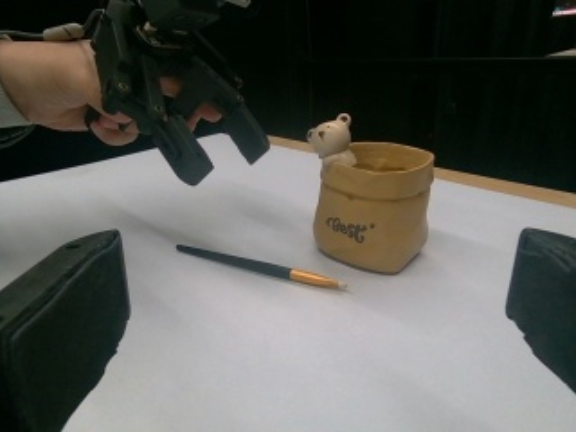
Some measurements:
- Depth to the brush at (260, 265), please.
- Estimated at 28.8 centimetres.
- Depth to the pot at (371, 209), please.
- Estimated at 26.0 centimetres.
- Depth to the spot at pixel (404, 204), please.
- Estimated at 25.7 centimetres.
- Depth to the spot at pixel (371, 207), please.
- Estimated at 25.9 centimetres.
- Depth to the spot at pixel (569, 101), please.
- Estimated at 169.9 centimetres.
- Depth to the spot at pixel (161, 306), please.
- Estimated at 25.6 centimetres.
